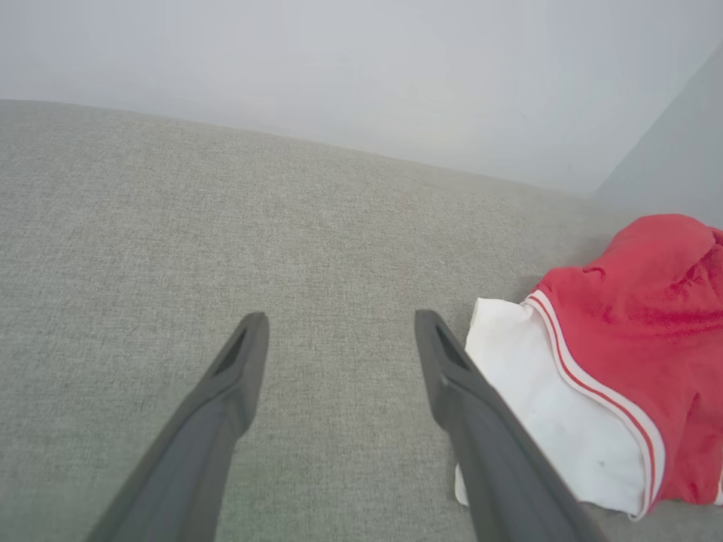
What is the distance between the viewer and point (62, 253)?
0.222 metres

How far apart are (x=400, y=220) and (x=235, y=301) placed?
0.159 meters

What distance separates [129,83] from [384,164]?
35.2 cm

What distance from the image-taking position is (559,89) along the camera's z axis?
1.947ft

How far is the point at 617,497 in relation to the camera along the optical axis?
20.8cm

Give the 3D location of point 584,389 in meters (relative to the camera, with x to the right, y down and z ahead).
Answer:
(0.140, 0.075, 0.239)

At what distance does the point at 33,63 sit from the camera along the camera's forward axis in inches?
16.23

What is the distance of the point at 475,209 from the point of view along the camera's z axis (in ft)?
1.190

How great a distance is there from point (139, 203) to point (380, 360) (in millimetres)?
207

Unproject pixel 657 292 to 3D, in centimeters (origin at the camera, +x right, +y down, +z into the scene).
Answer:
(22.7, 1.6, 28.9)

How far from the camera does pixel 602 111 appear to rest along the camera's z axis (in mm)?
643

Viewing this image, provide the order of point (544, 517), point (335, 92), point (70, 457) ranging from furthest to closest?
1. point (335, 92)
2. point (70, 457)
3. point (544, 517)

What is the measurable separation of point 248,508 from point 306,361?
75 millimetres

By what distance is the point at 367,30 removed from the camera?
0.468 m

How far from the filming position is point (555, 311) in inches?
10.48

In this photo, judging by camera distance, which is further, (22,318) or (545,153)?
(545,153)

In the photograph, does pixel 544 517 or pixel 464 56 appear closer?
pixel 544 517

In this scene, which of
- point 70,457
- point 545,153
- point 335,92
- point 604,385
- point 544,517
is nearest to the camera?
point 544,517

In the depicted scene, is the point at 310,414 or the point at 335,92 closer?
the point at 310,414

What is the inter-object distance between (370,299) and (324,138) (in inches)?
15.42

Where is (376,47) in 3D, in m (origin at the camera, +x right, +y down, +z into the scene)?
(0.021, -0.299, 0.488)

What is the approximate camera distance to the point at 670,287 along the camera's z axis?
0.292 metres

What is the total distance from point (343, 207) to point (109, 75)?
378 mm
